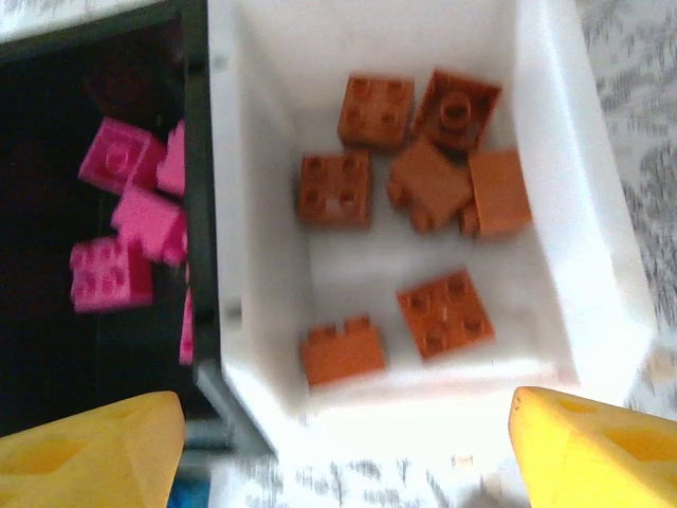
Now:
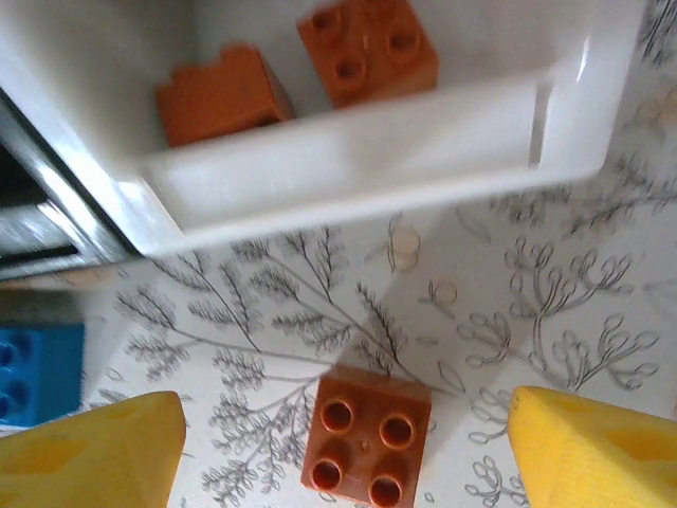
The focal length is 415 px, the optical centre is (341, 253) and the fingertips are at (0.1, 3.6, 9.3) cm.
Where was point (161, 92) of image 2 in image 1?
[303, 347]
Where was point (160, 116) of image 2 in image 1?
[302, 363]
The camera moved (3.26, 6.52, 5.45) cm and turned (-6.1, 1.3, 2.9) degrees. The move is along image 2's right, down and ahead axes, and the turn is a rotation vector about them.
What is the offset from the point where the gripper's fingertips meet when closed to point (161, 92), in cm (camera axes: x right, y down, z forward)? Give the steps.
Same point in image 1: (303, 347)
Lens distortion: small
Corrected for the turn = (303, 347) rotated by (6.1, -1.3, -2.9) degrees = (298, 304)
Shift in y = 304 - 92 = 212 px
Pixels from centre = 304 - 253 = 51 px
Depth = (focal length * move down - pixels from centre * move ahead) / shift = (415 * 6.52 - 51 * 5.45) / 212 = (2705.8 - 277.95) / 212 = 2427.85 / 212 = 11.5 cm
Right of the camera = (x - centre x) * depth / focal length = (161 - 341) * 11.5 / 415 = -5.0 cm
Down from the camera = (y - centre y) * depth / focal length = (92 - 253) * 11.5 / 415 = -4.5 cm
Offset = (right, down, depth) - fingertips = (-5.0, -4.5, 11.5) - (0.1, 3.6, 9.3) = (-5.1, -8.1, 2.2) cm
Between the fingers? no
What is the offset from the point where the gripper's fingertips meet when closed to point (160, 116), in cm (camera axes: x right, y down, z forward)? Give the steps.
Same point in image 1: (302, 363)
Lens distortion: small
Corrected for the turn = (302, 363) rotated by (6.1, -1.3, -2.9) degrees = (298, 319)
Shift in y = 319 - 116 = 203 px
Pixels from centre = 319 - 253 = 66 px
Depth = (focal length * move down - pixels from centre * move ahead) / shift = (415 * 6.52 - 66 * 5.45) / 203 = (2705.8 - 359.7) / 203 = 2346.1 / 203 = 11.6 cm
Right of the camera = (x - centre x) * depth / focal length = (160 - 341) * 11.6 / 415 = -5.1 cm
Down from the camera = (y - centre y) * depth / focal length = (116 - 253) * 11.6 / 415 = -3.8 cm
Offset = (right, down, depth) - fingertips = (-5.1, -3.8, 11.6) - (0.1, 3.6, 9.3) = (-5.2, -7.4, 2.3) cm
Between the fingers? no
